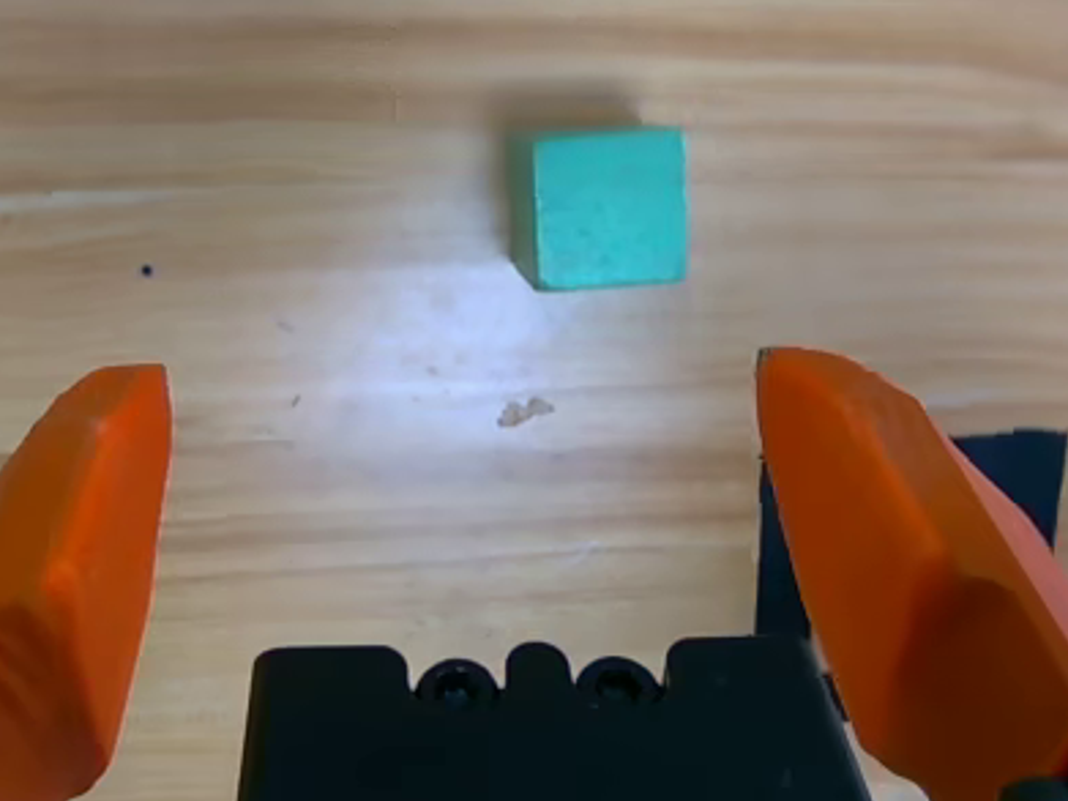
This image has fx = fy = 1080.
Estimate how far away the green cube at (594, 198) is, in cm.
27.8
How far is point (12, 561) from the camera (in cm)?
9.5
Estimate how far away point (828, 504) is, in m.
0.115
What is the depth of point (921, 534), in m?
0.097
